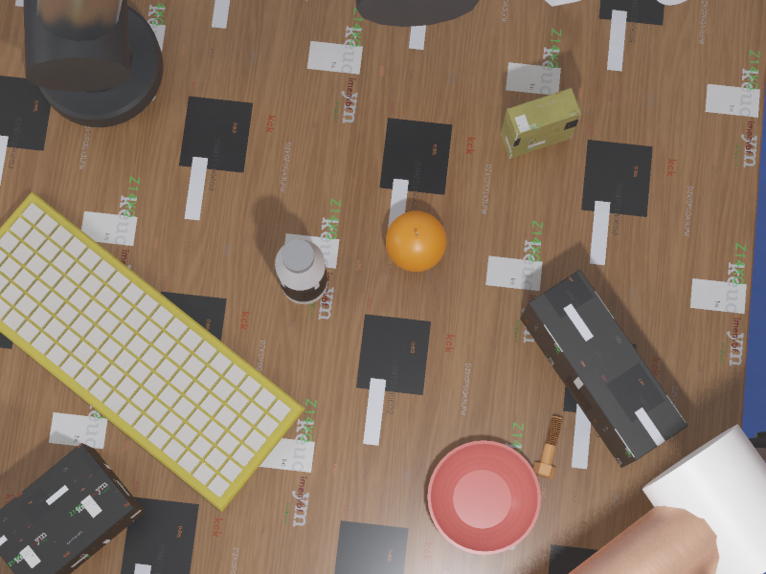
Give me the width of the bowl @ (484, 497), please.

around 0.11 m

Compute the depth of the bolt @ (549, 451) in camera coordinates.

around 1.53 m

